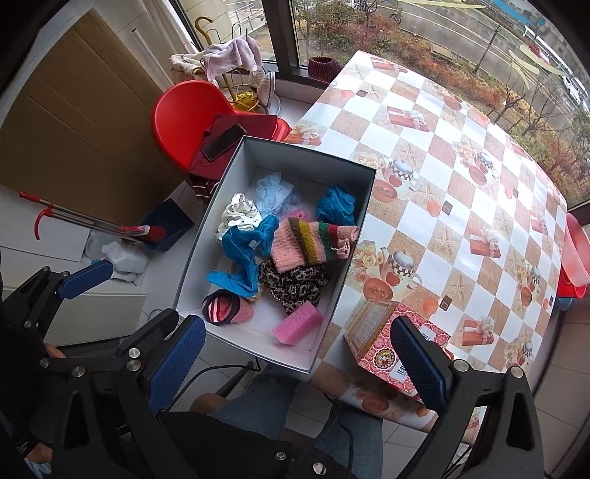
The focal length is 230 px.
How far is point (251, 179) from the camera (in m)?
0.396
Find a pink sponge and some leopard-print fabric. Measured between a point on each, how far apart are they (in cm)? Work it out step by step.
Pink sponge: at (297, 324), depth ≈ 30.7 cm
Leopard-print fabric: at (295, 284), depth ≈ 33.1 cm
Gap in the image plane ≈ 5.5 cm
Depth gap = 33.1 − 30.7 = 2.4 cm
Distance = √(gap in the image plane² + depth gap²) = √(5.5² + 2.4²) = 6.0 cm
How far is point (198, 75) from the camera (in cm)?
58.1
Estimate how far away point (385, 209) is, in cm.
37.0
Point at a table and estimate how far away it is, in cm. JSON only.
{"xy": [461, 155], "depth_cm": 36.7}
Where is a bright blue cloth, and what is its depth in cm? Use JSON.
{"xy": [240, 254], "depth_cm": 27.7}
